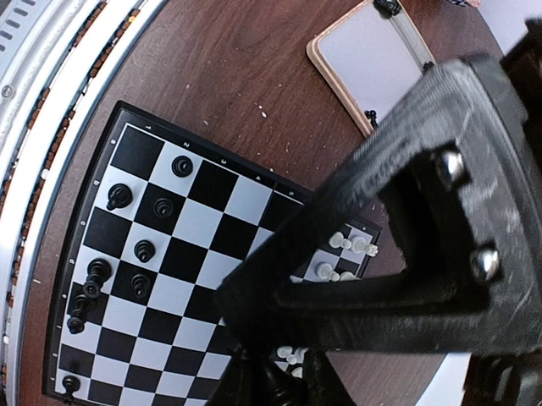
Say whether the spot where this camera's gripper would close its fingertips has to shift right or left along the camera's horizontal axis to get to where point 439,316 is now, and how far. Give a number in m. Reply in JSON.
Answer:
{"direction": "right", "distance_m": 0.032}

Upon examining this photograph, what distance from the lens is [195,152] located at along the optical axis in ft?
0.678

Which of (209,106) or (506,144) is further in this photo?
(209,106)

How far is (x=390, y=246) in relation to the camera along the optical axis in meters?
0.332

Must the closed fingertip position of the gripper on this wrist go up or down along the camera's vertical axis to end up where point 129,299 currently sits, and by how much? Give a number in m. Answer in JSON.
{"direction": "down", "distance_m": 0.023}

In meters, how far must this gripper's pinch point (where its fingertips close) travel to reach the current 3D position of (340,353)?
0.301

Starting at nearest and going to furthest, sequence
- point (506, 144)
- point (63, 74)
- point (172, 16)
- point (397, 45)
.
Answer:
point (506, 144)
point (63, 74)
point (172, 16)
point (397, 45)

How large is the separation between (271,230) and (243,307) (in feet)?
0.576

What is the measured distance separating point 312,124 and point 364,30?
13.8 centimetres

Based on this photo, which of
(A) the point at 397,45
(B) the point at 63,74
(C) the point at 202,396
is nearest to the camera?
(B) the point at 63,74

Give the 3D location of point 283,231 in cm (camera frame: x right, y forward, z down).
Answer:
(0.2, 6.3, 0.7)

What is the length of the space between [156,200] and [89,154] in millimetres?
66

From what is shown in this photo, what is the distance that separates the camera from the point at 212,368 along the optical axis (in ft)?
0.775

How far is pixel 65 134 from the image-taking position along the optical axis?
0.578 ft

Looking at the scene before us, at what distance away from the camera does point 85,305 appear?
174 millimetres

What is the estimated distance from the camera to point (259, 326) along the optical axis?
0.214 feet

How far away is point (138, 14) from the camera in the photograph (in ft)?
0.599

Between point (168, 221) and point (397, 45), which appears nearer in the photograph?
point (168, 221)

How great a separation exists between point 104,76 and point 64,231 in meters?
0.125

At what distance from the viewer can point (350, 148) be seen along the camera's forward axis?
0.286 metres

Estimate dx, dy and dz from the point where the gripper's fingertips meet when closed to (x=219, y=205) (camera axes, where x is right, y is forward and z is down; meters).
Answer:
(-0.045, 0.128, -0.051)

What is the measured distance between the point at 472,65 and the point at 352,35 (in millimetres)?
276

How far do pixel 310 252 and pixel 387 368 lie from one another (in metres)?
0.446

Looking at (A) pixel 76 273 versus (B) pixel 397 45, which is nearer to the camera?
(A) pixel 76 273

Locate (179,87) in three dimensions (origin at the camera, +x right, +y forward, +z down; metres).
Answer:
(-0.077, 0.208, -0.090)

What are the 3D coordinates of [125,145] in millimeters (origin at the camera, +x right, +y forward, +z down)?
(-107, 184, -40)

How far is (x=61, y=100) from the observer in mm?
169
